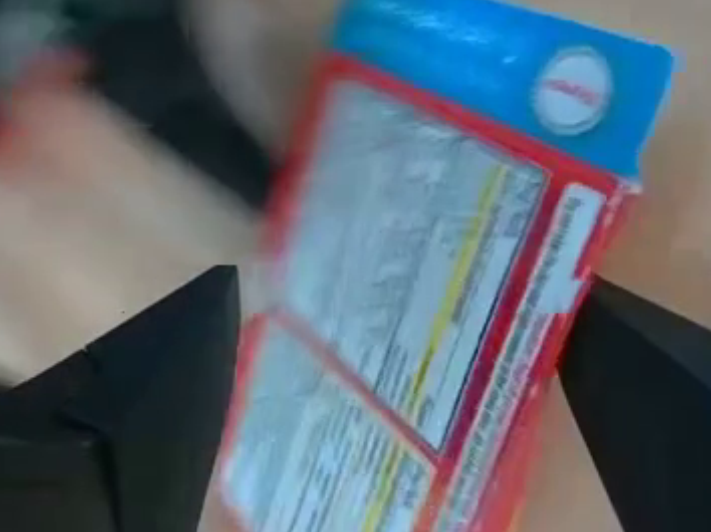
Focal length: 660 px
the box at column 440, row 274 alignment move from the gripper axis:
Right by 0.2 inches / up by 0.2 inches
